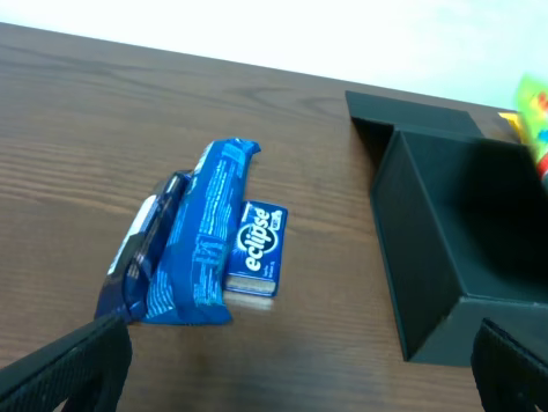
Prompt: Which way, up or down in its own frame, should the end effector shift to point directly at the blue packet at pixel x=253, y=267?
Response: down

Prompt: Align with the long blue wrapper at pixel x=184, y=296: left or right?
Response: left

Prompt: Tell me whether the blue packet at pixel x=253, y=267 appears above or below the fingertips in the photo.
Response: above

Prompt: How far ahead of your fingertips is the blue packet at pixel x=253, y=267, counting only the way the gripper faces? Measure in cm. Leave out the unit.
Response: 15.0

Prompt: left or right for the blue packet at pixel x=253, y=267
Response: left

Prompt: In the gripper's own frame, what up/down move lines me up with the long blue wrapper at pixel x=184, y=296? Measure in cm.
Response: 8.2 down

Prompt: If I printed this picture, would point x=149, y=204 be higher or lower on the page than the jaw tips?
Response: higher

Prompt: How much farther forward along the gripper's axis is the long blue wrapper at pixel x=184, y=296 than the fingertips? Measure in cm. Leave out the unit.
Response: 11.3

